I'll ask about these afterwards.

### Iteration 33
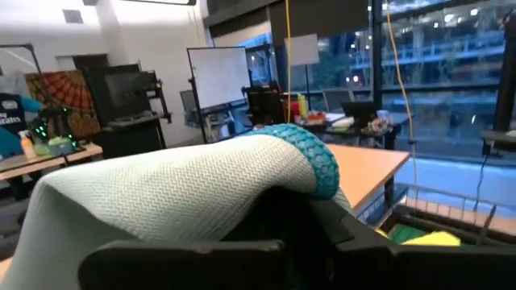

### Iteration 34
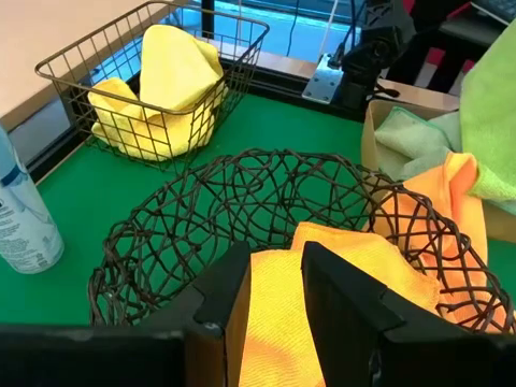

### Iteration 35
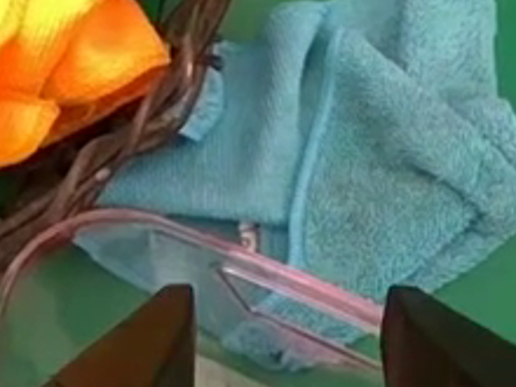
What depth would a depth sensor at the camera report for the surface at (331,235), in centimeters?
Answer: 28cm
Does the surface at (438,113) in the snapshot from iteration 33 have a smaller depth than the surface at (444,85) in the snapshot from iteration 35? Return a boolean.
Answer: false
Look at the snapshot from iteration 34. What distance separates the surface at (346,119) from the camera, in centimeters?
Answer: 61cm
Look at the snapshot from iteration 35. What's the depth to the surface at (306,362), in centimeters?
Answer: 28cm
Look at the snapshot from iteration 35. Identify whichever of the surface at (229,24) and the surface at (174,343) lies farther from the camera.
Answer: the surface at (229,24)
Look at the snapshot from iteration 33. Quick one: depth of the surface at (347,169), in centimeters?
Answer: 115cm
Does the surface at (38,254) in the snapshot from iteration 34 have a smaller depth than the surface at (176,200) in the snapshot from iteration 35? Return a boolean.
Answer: false
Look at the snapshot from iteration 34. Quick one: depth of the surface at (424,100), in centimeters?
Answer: 65cm
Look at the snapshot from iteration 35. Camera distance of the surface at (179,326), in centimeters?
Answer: 9cm
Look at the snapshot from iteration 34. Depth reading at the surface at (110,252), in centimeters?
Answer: 26cm
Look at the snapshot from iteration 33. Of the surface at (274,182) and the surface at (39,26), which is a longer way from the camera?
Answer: the surface at (39,26)
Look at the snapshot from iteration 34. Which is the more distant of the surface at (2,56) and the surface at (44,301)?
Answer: the surface at (2,56)
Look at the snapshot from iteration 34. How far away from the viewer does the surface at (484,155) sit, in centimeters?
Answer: 41cm
